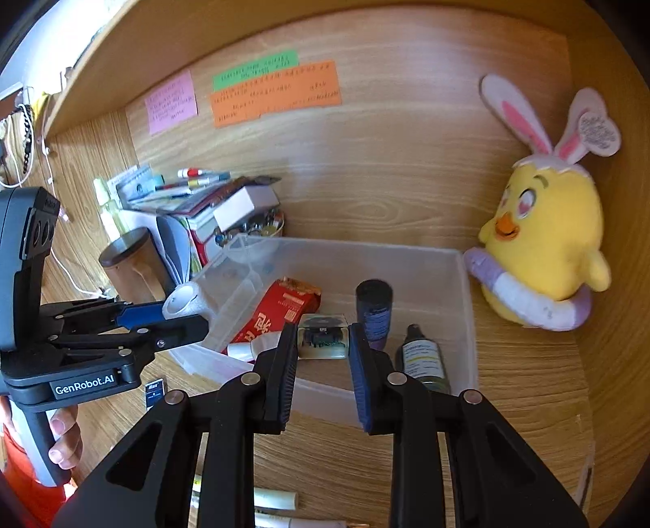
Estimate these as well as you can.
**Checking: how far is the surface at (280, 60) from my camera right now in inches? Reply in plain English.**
Estimated at 9.9 inches.

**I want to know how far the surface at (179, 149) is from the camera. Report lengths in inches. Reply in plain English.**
Looks like 15.1 inches.

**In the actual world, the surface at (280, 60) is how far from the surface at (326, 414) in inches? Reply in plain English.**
About 15.9 inches.

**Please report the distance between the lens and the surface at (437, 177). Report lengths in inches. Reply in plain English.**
Its depth is about 11.5 inches.

